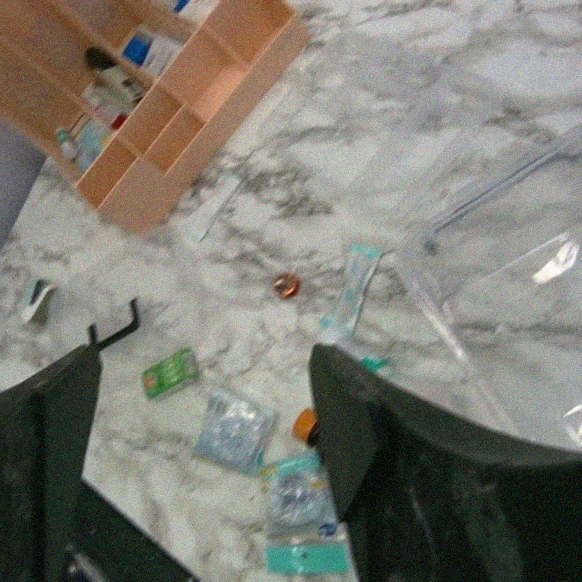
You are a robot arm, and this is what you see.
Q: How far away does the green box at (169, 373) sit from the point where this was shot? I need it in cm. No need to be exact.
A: 50
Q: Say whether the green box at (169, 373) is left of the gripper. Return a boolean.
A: true
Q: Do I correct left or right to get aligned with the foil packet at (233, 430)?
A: right
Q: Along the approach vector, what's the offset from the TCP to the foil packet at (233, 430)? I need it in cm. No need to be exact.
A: 11
